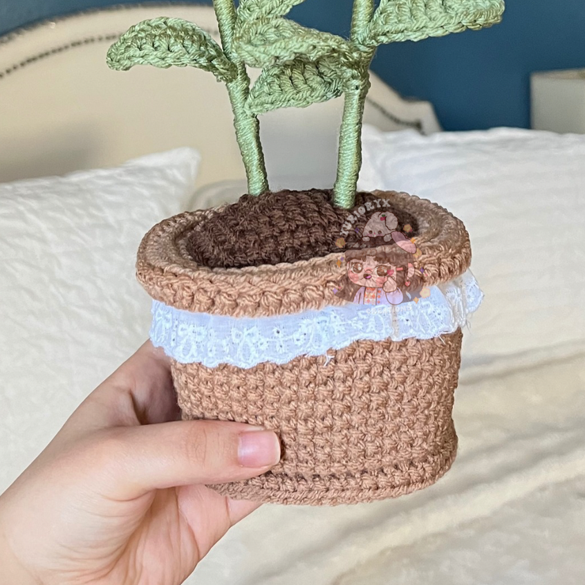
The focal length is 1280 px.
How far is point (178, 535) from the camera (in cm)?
48.8
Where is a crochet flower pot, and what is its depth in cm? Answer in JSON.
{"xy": [312, 257], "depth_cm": 44.1}
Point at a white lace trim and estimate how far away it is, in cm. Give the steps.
Pixel: (308, 326)
Edge pixels: (155, 342), (478, 305)
Span in pixels = sqrt((478 - 155)**2 + (342 - 305)**2) = 325 px
Actual span ~ 11.0 cm
Distance = focal length * actual span / span in pixels = 1280 * 11.0 / 325 = 43.3 cm
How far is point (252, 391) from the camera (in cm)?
43.9
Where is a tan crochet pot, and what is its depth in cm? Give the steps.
Pixel: (329, 394)
Edge pixels: (142, 243), (451, 461)
Span in pixels = sqrt((451 - 142)**2 + (461 - 243)**2) = 378 px
Actual span ~ 13.0 cm
Distance = focal length * actual span / span in pixels = 1280 * 13.0 / 378 = 44.0 cm
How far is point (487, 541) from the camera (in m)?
0.657
